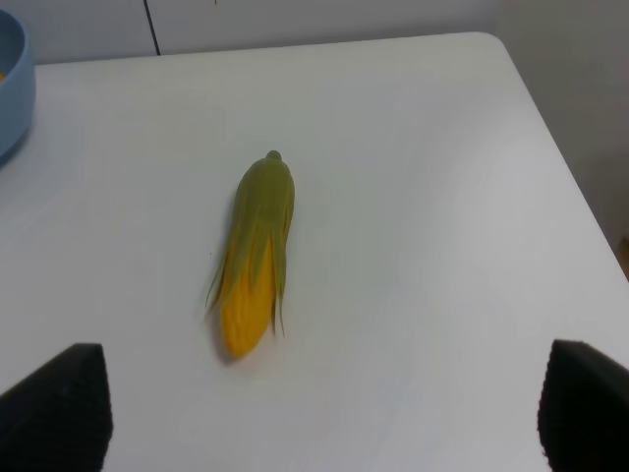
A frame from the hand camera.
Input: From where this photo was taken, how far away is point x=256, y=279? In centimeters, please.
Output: 43.4
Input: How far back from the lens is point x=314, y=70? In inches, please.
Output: 26.2
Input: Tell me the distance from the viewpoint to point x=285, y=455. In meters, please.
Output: 0.391
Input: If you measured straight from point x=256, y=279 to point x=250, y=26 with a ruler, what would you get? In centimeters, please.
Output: 36.0
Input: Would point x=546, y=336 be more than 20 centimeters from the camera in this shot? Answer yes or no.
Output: Yes
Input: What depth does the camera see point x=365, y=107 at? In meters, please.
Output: 0.623
